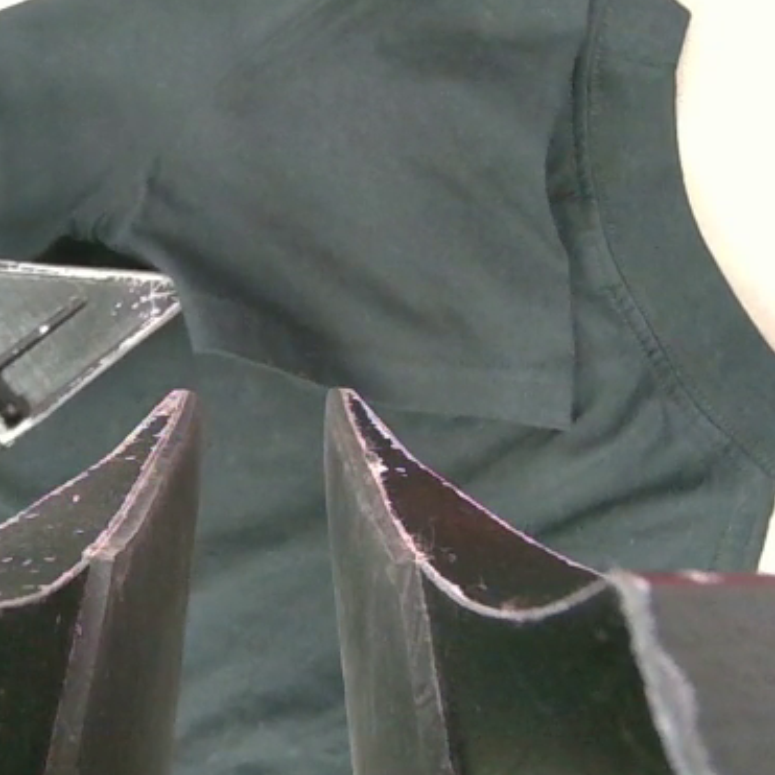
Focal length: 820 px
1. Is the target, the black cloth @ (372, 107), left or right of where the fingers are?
Should be right.
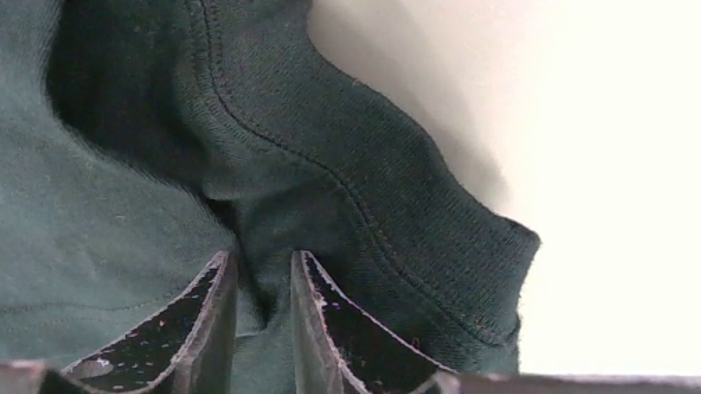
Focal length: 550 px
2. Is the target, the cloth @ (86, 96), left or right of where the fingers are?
Should be left.
